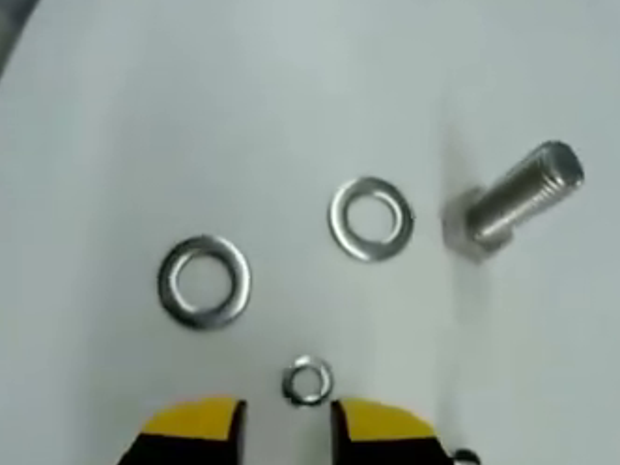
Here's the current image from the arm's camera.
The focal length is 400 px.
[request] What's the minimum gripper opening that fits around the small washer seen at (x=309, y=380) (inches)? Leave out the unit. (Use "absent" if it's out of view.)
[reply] 0.7
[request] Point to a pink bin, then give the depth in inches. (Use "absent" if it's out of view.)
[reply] absent
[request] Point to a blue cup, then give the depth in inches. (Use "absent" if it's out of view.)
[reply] absent
